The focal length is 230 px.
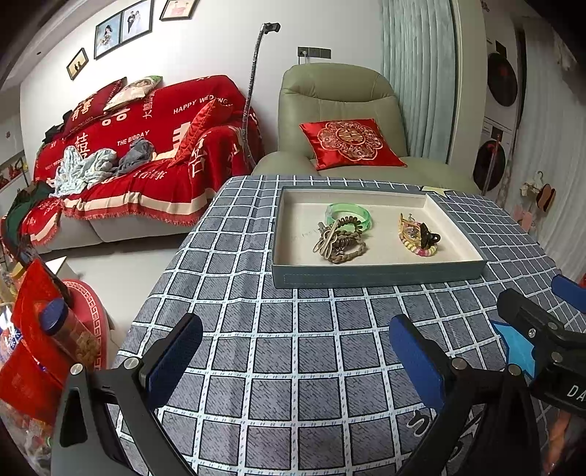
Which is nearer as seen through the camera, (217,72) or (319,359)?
(319,359)

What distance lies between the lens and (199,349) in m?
0.189

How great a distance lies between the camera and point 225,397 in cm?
15.4

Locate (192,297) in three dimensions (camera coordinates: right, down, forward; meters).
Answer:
(-0.121, 0.055, 0.242)

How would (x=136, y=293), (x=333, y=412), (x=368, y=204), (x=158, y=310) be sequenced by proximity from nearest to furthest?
1. (x=333, y=412)
2. (x=158, y=310)
3. (x=368, y=204)
4. (x=136, y=293)

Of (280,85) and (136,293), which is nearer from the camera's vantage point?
(136,293)

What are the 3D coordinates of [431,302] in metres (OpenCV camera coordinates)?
(0.158, 0.060, 0.226)

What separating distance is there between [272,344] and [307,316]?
0.151ft

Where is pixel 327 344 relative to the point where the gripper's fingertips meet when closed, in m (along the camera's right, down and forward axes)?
(0.030, 0.052, 0.065)

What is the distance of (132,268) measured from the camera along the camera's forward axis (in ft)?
3.483

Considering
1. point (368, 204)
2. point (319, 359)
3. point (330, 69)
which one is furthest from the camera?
point (330, 69)

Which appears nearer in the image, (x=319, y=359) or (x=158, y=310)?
(x=319, y=359)

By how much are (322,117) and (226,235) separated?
107.5 cm

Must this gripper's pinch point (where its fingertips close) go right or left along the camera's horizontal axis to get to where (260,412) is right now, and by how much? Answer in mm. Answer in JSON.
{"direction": "left", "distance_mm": 27}

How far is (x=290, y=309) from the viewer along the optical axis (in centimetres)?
22.8

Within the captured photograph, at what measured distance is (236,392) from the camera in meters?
0.157

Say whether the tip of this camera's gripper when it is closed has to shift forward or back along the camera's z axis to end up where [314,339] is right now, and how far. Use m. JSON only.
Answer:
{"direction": "forward", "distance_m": 0.069}

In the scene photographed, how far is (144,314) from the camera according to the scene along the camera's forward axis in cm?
21.0

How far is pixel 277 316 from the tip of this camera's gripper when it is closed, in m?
0.098

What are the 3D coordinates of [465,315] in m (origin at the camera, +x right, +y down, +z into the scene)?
(0.202, 0.077, 0.205)

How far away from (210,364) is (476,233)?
483mm

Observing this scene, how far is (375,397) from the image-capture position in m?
0.150

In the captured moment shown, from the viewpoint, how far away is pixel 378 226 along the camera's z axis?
34.5 cm

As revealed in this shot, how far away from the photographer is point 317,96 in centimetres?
108.7

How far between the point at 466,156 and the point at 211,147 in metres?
1.441

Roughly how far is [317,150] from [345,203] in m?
0.700

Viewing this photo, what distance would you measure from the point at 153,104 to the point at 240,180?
53.96 inches
